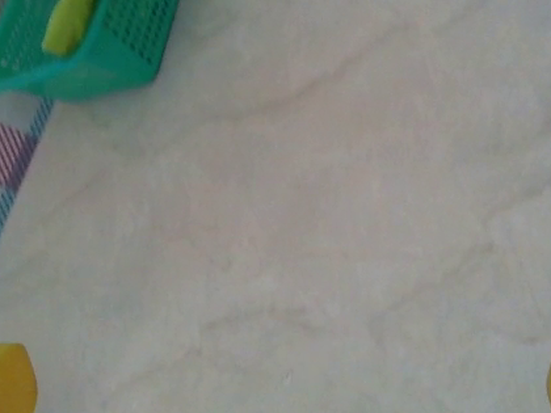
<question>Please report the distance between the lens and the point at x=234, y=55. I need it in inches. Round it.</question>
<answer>20</answer>
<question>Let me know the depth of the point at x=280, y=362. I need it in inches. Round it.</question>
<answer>14</answer>
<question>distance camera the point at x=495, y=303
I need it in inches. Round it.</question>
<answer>11</answer>
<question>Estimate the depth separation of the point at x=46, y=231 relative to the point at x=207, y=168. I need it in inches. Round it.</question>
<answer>6</answer>
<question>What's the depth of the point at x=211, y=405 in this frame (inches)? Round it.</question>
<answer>15</answer>
